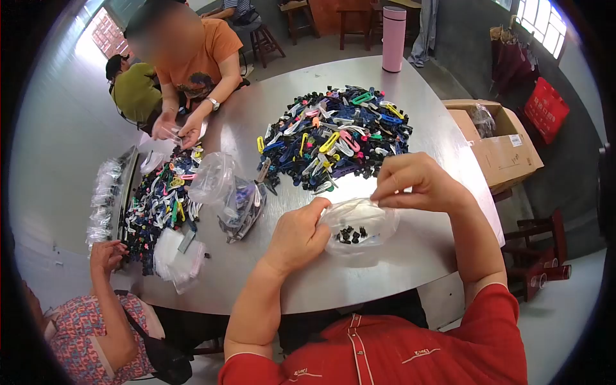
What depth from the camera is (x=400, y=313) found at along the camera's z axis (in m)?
0.460

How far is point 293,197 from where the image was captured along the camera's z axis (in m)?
0.415

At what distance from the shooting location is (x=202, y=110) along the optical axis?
0.500 metres

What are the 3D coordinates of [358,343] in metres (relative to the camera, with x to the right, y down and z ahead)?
(0.079, 0.255, 0.261)

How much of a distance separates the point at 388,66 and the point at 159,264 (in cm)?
87.9

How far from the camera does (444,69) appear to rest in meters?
1.409

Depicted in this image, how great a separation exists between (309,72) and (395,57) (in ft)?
0.941

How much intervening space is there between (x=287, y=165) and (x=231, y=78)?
437 mm

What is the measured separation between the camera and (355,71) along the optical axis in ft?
1.723

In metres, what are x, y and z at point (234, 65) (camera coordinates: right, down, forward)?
(-0.280, -0.464, 0.556)

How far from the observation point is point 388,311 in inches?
18.57

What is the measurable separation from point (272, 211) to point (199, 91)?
66.3cm

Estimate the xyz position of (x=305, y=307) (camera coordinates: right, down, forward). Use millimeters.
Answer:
(-15, 244, 381)

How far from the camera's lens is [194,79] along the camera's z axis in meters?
0.572

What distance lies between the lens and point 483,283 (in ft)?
0.728

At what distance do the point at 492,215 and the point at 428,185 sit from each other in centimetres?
31.4

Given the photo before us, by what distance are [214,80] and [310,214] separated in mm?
670

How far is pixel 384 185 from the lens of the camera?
0.226 m
